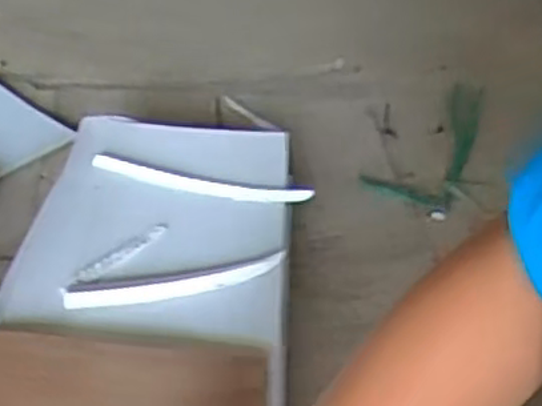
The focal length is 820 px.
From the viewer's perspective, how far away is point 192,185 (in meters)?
0.775

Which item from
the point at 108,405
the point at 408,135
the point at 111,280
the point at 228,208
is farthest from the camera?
the point at 408,135

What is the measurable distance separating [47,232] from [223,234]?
0.156m

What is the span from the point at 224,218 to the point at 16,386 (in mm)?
263

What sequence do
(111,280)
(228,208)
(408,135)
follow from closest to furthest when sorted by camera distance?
1. (111,280)
2. (228,208)
3. (408,135)

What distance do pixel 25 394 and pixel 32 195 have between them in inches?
14.06

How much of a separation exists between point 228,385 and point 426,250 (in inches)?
14.21

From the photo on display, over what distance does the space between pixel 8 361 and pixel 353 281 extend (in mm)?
371

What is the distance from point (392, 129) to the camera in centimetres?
107.8

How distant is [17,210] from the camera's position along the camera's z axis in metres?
0.841

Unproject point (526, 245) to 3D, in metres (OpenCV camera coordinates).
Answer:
(0.095, 0.016, 0.320)

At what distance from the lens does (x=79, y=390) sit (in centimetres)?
56.6

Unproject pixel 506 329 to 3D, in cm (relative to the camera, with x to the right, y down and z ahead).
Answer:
(8.9, 4.8, 32.4)

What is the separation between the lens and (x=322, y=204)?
2.956 ft

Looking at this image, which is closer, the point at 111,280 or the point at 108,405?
the point at 108,405

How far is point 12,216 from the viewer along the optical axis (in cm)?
83.4

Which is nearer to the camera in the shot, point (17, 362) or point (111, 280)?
point (17, 362)

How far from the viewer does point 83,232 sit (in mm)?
712

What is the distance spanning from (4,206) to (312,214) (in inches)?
12.72

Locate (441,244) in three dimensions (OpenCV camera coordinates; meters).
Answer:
(0.178, 0.043, 0.887)

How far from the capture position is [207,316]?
0.668m

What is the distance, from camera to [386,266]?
85.3 centimetres
